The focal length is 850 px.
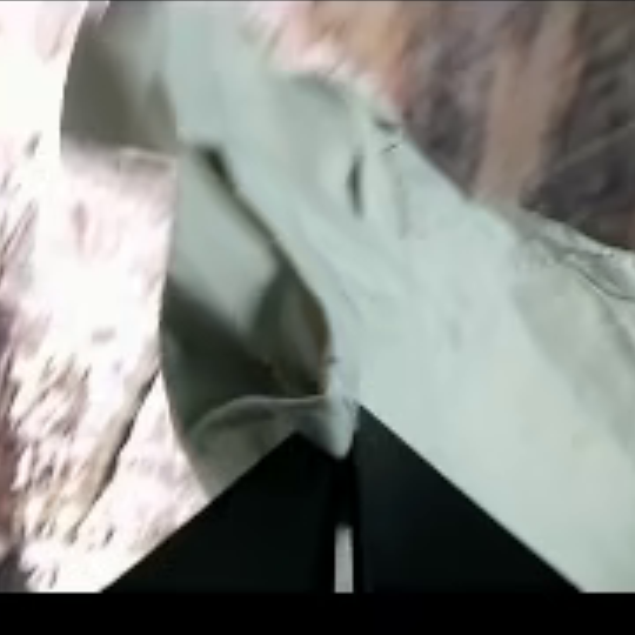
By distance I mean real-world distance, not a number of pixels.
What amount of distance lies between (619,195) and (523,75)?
119mm

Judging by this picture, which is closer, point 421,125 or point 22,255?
point 22,255

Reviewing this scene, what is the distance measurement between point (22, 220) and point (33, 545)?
129 mm

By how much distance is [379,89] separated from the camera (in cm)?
45.6

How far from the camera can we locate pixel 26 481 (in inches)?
13.24

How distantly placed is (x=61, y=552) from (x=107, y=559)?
0.020 metres

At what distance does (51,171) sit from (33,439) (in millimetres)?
108

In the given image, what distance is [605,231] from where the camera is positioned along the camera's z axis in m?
0.568

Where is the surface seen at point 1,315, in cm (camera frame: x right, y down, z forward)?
(-12.3, -0.1, 33.2)

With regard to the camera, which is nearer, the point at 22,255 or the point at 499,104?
the point at 22,255

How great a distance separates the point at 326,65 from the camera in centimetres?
43.5

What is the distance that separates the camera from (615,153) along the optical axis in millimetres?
581

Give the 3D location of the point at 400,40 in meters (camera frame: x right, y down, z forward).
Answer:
(0.046, -0.153, 0.468)

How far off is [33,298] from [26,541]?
0.096m

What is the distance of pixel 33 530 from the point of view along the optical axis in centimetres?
33.7

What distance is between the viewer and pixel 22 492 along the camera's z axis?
13.20 inches

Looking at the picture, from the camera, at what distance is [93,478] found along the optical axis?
0.351 m

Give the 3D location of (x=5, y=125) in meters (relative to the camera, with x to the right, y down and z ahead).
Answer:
(-0.123, -0.076, 0.335)

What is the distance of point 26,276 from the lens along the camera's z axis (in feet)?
1.108

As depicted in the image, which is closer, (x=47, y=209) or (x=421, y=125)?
(x=47, y=209)

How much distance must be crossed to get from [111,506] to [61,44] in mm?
193
